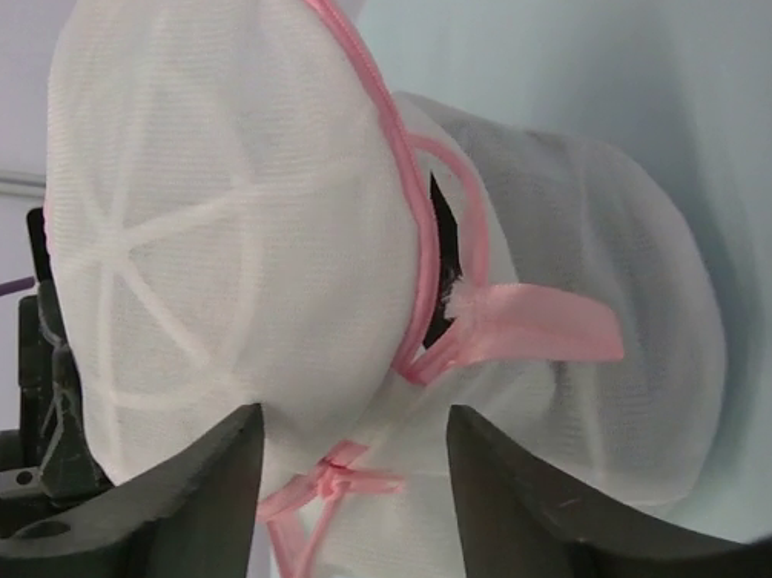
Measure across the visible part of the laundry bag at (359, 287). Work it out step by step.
True span: about 18.7 cm
Endpoints: (57, 287), (709, 287)
Span in the image = 709 - 57 = 652 px
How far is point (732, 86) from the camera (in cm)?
19.1
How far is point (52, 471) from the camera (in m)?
0.223
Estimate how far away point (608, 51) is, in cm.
24.6
